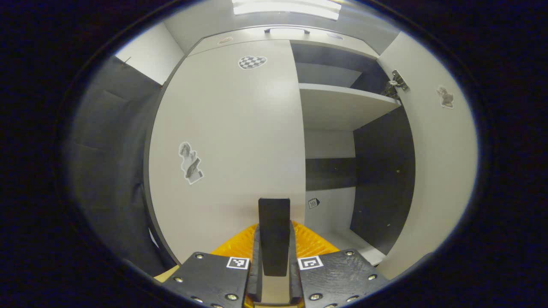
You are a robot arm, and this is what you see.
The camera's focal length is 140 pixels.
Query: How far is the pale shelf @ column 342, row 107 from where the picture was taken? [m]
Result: 0.241
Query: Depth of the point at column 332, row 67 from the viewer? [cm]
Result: 28.0
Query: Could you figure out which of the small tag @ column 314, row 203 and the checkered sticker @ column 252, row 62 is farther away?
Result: small tag
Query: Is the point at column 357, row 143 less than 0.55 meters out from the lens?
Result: yes
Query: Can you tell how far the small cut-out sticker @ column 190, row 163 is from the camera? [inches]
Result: 6.1
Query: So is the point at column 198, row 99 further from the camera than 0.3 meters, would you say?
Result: no
